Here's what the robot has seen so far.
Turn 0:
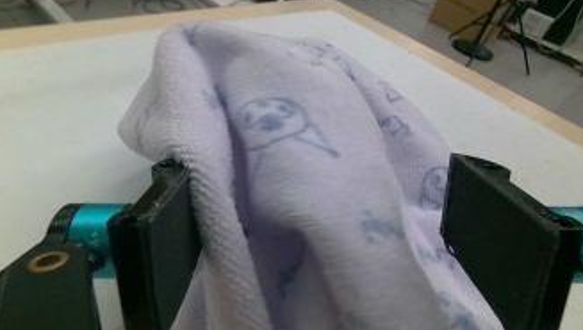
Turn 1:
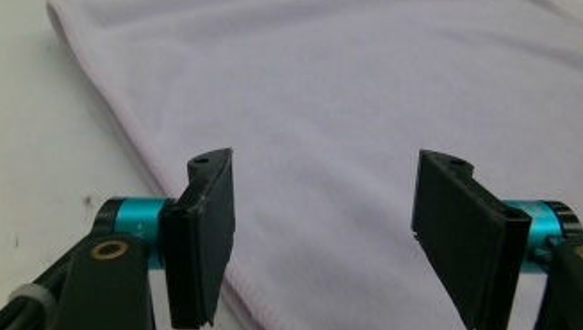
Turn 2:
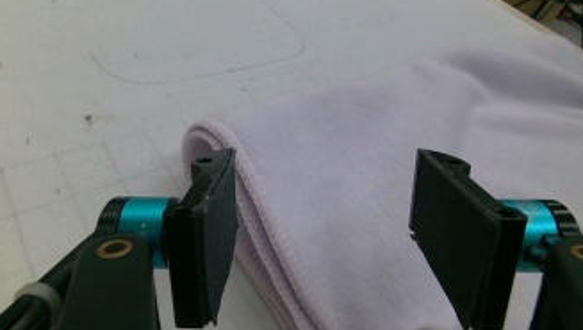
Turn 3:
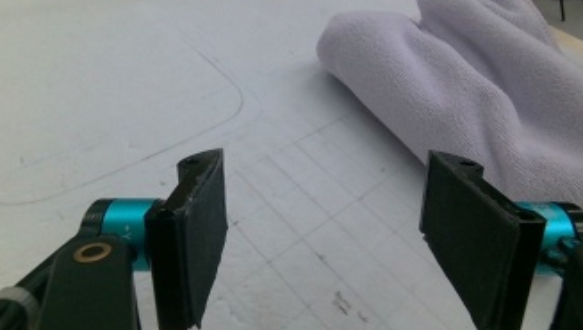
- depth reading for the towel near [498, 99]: 19.6 cm.
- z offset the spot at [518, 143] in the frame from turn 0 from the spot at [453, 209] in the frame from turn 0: 24.0 cm.
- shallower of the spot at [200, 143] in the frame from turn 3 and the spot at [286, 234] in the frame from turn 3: The spot at [286, 234] in the frame from turn 3.
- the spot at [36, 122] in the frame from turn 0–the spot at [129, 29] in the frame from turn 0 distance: 15.7 cm.
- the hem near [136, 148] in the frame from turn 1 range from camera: 17.3 cm.
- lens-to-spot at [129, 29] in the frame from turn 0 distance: 34.5 cm.
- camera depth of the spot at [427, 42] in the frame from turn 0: 239.7 cm.
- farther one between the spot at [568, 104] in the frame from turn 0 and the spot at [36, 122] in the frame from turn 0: The spot at [568, 104] in the frame from turn 0.
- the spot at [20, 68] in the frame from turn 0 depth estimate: 25.7 cm.
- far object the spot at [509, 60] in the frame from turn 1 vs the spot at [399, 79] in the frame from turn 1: The spot at [509, 60] in the frame from turn 1.
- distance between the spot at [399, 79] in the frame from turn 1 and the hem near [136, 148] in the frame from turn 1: 15.9 cm.
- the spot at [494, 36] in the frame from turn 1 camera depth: 29.6 cm.
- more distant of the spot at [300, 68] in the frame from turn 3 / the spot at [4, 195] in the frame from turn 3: The spot at [300, 68] in the frame from turn 3.
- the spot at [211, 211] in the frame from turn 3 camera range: 8.8 cm.
